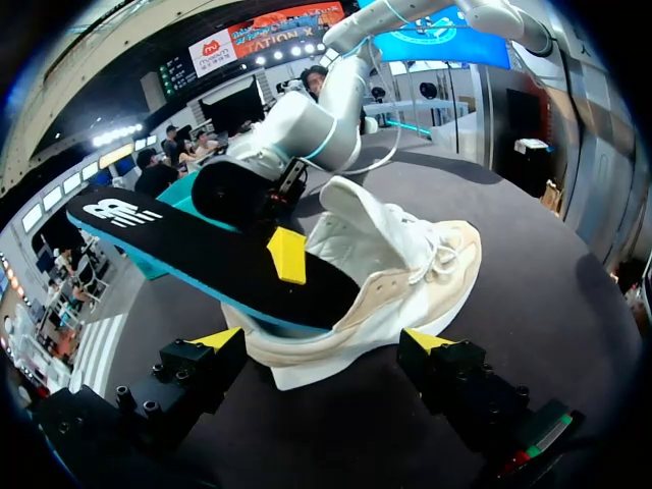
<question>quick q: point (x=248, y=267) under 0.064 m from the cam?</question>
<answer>no</answer>
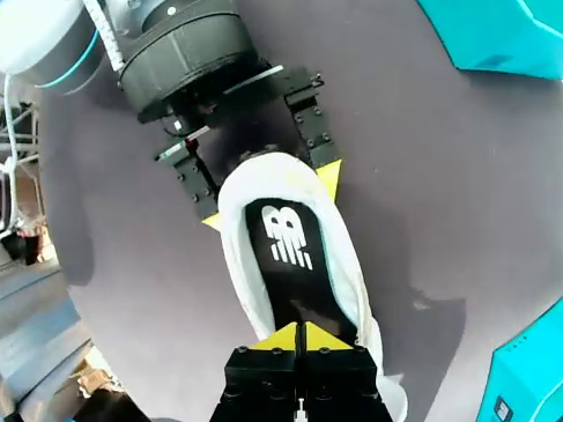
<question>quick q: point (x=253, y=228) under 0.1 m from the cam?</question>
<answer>no</answer>
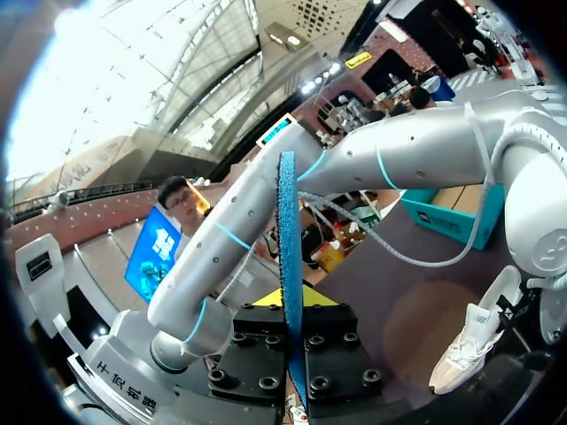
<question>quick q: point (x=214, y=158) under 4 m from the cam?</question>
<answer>no</answer>
